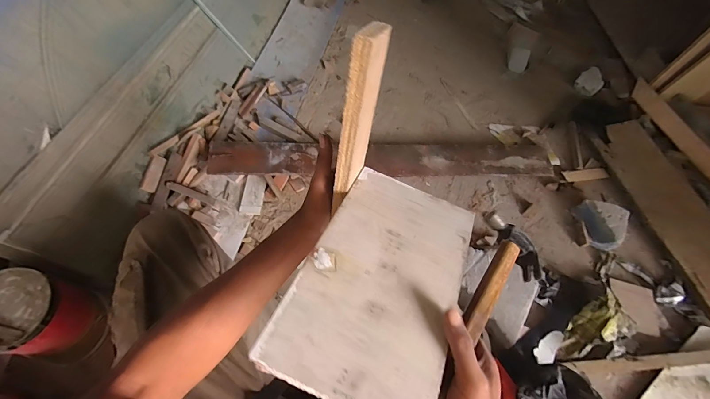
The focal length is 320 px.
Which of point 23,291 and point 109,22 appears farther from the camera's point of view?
point 109,22

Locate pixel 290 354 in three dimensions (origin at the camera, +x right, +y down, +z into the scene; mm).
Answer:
(-51, 123, 251)

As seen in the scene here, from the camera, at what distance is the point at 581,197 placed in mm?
1003

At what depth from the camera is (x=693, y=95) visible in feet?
3.881

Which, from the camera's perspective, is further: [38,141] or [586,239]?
[586,239]

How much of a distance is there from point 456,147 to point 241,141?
0.686 metres

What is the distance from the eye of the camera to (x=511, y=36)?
1.386 meters

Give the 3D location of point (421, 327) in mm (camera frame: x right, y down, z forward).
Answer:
(60, 116, 286)

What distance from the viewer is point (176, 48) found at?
96.7cm

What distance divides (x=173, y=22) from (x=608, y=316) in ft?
4.739

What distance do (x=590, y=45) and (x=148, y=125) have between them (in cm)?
178.0

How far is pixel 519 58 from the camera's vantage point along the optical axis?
1.266 m

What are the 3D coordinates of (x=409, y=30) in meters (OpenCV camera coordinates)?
(0.245, -0.766, 1.433)

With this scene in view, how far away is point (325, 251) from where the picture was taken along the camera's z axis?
0.316 metres

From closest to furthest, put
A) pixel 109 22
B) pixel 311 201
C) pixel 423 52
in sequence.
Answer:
pixel 311 201, pixel 109 22, pixel 423 52

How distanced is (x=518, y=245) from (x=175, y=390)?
0.427 m

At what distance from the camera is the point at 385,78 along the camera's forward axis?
121.5 cm

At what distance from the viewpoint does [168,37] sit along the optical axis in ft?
3.111

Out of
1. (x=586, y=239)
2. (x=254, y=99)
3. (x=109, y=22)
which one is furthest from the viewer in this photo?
(x=254, y=99)

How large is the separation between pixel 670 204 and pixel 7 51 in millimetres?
1714

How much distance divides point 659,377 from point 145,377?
42.13 inches

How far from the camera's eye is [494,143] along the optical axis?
1.063 meters

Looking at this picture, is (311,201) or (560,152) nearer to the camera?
(311,201)
